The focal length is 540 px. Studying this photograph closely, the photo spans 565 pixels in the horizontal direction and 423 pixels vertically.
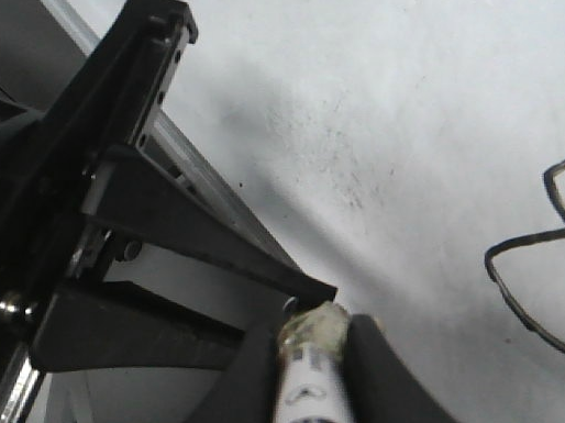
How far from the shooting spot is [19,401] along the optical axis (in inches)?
6.50

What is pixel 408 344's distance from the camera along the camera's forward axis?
23.7cm

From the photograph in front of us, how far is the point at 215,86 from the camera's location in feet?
1.023

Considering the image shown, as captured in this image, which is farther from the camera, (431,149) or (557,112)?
(431,149)

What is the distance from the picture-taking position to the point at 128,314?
16.2 cm

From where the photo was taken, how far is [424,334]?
0.229 meters

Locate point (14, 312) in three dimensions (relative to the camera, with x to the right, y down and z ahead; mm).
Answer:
(-73, 28, 152)

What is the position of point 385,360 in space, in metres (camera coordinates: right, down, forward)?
(0.017, 0.025, 0.091)

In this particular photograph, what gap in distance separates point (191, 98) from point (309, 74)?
10.2 cm

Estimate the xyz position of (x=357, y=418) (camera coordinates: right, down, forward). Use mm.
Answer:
(11, 29, 76)

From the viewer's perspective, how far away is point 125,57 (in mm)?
165

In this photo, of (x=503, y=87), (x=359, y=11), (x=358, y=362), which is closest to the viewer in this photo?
(x=358, y=362)

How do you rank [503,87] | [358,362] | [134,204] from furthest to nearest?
1. [503,87]
2. [134,204]
3. [358,362]

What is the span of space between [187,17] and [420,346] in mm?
162

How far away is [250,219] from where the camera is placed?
305 millimetres

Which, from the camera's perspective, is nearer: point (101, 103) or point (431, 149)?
point (101, 103)

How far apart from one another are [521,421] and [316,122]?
0.153m

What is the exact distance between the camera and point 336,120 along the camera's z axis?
245 mm

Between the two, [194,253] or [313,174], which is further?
[313,174]

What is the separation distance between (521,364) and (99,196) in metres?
0.159

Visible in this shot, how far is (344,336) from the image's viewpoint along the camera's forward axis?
10.0 centimetres

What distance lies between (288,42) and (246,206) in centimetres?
9.3

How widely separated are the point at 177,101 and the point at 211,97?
0.038 metres
